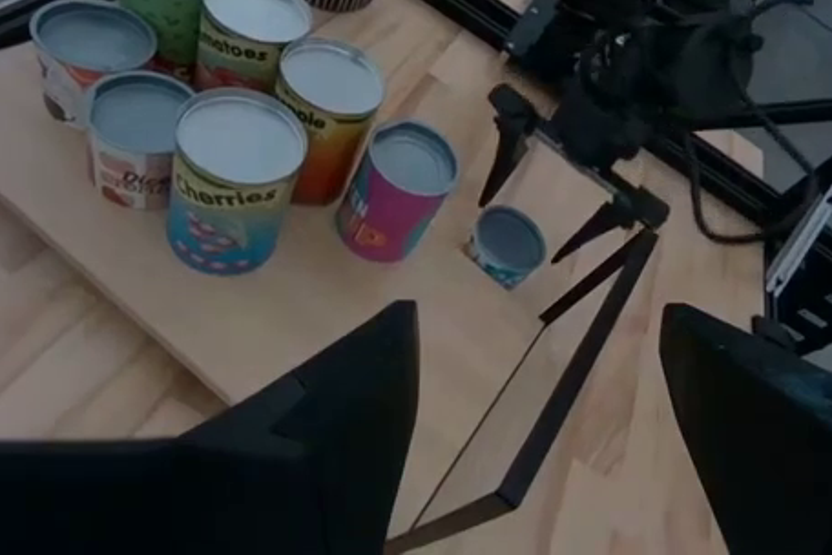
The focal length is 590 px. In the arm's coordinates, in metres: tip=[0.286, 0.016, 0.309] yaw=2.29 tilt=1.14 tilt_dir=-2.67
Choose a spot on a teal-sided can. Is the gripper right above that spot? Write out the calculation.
Teal-sided can: pixel (239, 159)
Spot straight below the gripper: below the image
Error right in the image ~ -0.078 m
Error up in the image ~ 0.175 m
Image right, in the arm's axes = (cos(yaw), sin(yaw)) = (cos(2.29), sin(2.29)) = (-0.659, 0.752)
Image up, in the arm's axes = (-sin(yaw), cos(yaw)) = (-0.752, -0.659)
Move = error right * image right + error up * image up = -0.078 * (-0.659, 0.752) + 0.175 * (-0.752, -0.659) = (-0.080, -0.174) m
New position = tip + move = (0.286, 0.016) + (-0.080, -0.174) = (0.206, -0.158) m
Distance to move = sqrt((-0.080)**2 + (-0.174)**2) = 0.192 m
Lined up (within 0.02 m)? 0.192 >= 0.02, so no
